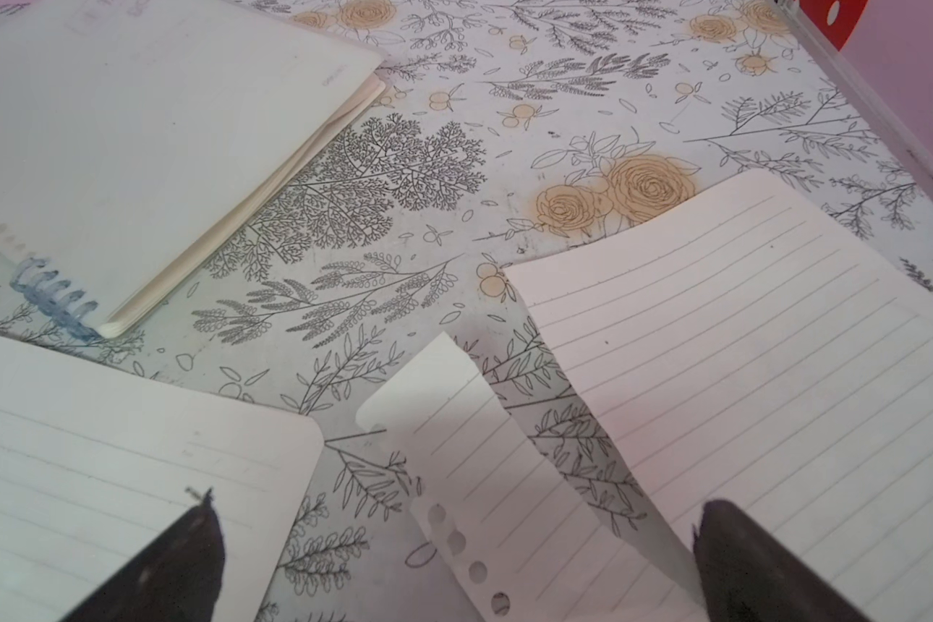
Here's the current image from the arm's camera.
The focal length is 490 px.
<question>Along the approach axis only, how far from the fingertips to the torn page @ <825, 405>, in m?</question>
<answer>The torn page @ <825, 405>: 0.072 m.</answer>
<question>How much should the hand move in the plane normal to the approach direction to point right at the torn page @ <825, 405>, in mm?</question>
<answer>Shift 130 mm to the right and 34 mm down.</answer>
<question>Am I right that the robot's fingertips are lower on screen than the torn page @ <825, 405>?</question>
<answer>Yes.</answer>
